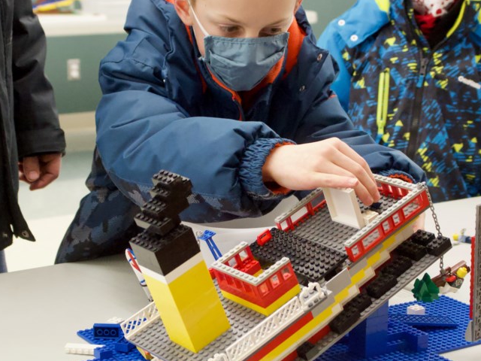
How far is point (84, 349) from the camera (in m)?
0.936
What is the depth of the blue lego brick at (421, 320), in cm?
100.2
